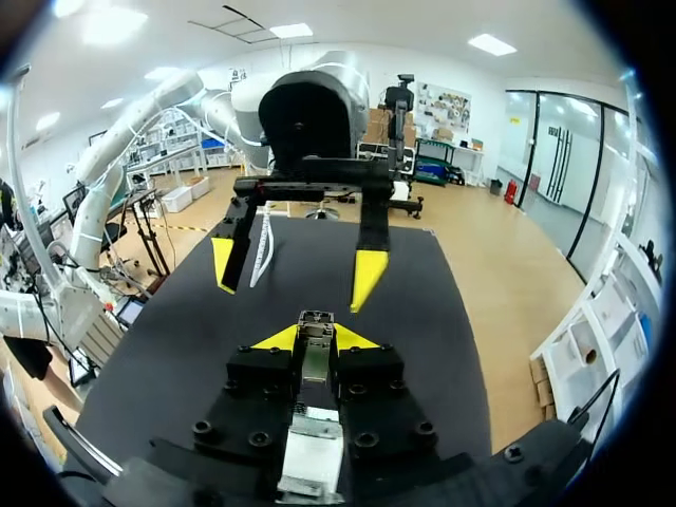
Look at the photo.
Prompt: For the optical module near (315, 343) and pixel (447, 386), whose distance to the camera is larger?
Response: pixel (447, 386)

Prompt: Let me know the depth of pixel (170, 322). Report lengths in cm. Digits only.
Response: 34.7

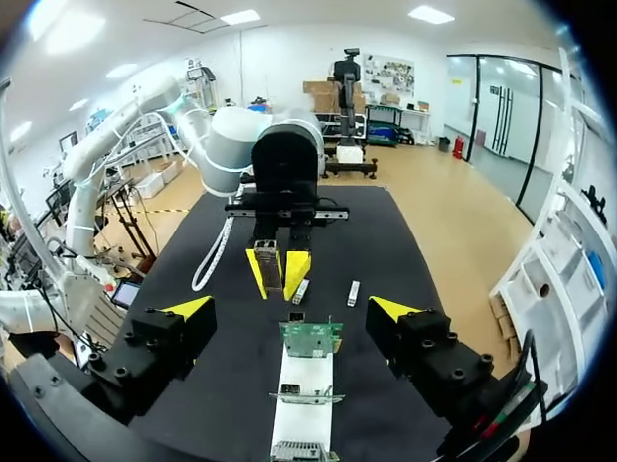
Prompt: For the module near (267, 261) and pixel (442, 366), whose distance to the camera is larger?
Response: module near (267, 261)

Prompt: Let me know the depth of pixel (320, 82). Report lengths in cm. Digits only.
Response: 299.9

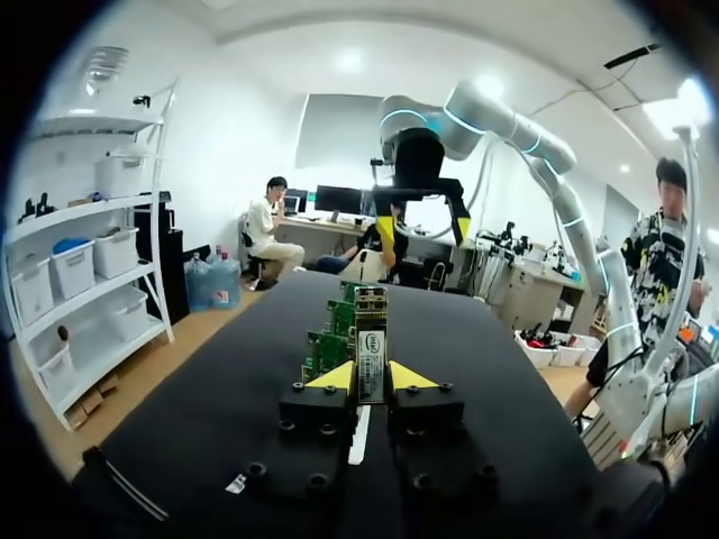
Prompt: For pixel (175, 354) and the optical module near (371, 362), whose distance to the camera is larger?
Response: pixel (175, 354)

Prompt: Let me know the depth of pixel (229, 421). Report lengths in cm. Digits only.
Response: 21.8

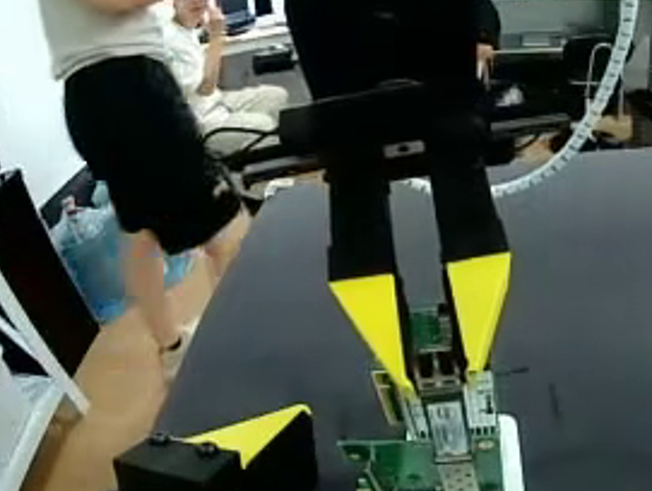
Prompt: For pixel (176, 314) and the boards near (427, 484), whose distance to the camera is larger?
Response: pixel (176, 314)

Prompt: Let me know the depth of pixel (378, 215). Report lengths in cm. Digits only.
Response: 19.2

